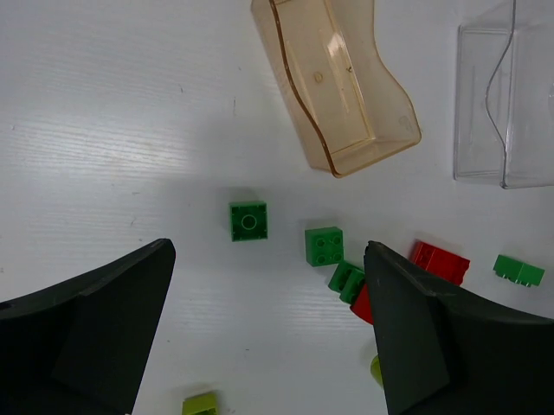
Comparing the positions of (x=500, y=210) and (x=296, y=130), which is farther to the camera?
(x=500, y=210)

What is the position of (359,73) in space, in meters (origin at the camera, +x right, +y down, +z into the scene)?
(0.077, -0.129, 0.316)

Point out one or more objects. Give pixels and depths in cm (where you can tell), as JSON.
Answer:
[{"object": "clear bin", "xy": [480, 105]}, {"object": "red brick", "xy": [360, 305], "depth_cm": 28.4}, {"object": "orange-tan bin", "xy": [368, 156], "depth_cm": 28.7}, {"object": "yellow-green brick", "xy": [201, 404]}]

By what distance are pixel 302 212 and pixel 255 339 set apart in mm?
134

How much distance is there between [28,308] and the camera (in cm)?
7.5

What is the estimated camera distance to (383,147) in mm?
298

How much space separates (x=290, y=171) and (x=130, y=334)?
0.228 meters

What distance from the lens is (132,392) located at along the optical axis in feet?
0.366

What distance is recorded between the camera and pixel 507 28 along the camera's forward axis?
34.2 cm

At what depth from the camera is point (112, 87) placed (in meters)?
0.273

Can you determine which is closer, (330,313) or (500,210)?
(330,313)

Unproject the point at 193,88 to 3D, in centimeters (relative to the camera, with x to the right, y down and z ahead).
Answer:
(-7.1, -10.3, 28.7)

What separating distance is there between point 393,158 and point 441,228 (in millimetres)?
96

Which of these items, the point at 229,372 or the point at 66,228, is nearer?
the point at 66,228

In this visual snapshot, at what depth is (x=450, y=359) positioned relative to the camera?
70mm

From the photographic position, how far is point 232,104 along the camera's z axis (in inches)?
11.65

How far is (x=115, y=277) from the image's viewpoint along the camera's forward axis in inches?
3.96

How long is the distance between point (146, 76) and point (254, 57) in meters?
0.092
